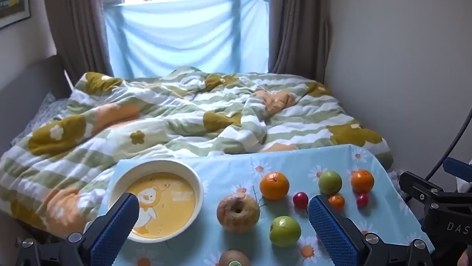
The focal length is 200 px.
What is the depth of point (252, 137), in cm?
74.0
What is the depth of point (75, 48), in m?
1.074
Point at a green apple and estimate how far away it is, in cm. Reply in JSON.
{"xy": [284, 230], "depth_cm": 28.3}
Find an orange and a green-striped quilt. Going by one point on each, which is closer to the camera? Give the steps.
Orange: pixel (274, 184), depth: about 36.0 cm
Green-striped quilt: pixel (299, 105), depth: about 98.3 cm
Compare the depths: 36.0 < 98.3
Closer to the camera: orange
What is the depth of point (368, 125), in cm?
92.7
